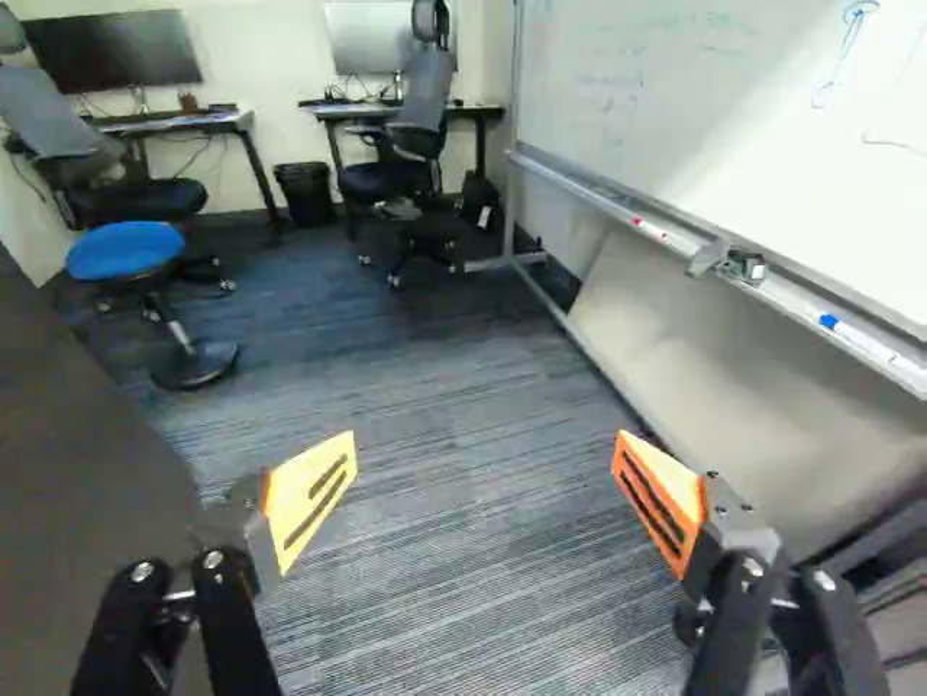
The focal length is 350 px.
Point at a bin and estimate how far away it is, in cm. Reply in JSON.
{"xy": [303, 193], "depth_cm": 258.5}
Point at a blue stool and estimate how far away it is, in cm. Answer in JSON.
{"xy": [126, 251], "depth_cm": 107.3}
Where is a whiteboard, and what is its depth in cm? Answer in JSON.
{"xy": [711, 116], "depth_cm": 75.7}
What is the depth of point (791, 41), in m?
0.585
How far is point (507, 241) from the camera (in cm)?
202.7
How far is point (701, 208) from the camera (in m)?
0.834
